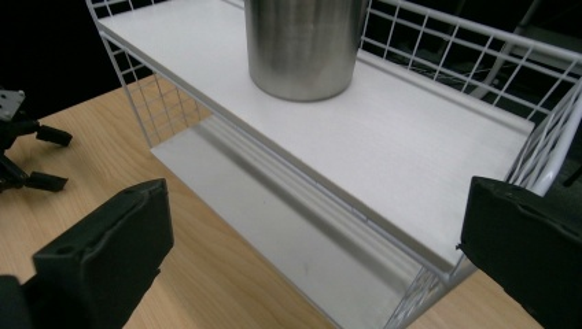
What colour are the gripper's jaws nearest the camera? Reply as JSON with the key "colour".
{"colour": "black"}
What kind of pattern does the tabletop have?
Wood grain
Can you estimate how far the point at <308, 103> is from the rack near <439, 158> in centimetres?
Straight line: 10.0 cm.
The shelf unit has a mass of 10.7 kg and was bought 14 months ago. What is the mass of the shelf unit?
10.7 kg
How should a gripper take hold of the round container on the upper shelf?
Grip it gently by its sides
